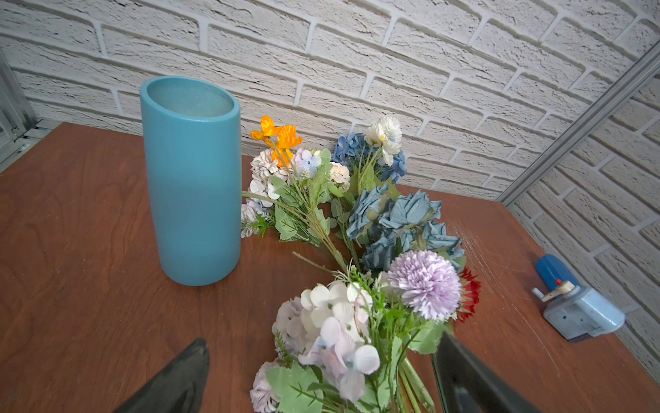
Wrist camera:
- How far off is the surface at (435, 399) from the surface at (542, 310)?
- I get 0.344 metres.
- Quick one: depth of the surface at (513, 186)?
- About 0.730 metres from the camera.
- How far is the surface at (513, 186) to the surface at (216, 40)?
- Straight line: 0.870 metres.
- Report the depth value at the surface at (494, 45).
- Around 0.452 metres.
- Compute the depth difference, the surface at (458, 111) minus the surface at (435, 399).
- The surface at (458, 111) sits 0.239 metres further back.
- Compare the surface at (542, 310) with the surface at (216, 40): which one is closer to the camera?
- Pretty sure it's the surface at (216, 40).
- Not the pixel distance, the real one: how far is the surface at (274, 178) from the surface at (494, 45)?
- Estimated: 0.492 metres.
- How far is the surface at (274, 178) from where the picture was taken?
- It's 0.351 metres away.
